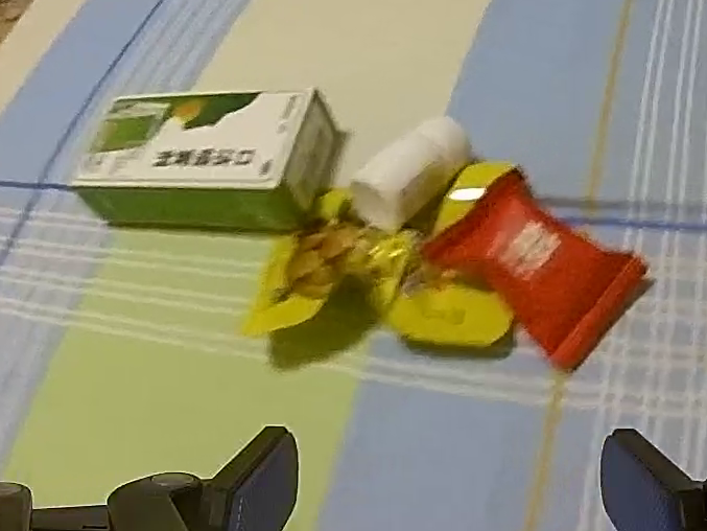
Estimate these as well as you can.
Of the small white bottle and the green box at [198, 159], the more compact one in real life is the small white bottle.
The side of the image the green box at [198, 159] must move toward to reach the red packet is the right.
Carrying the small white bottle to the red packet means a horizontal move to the right in the frame.
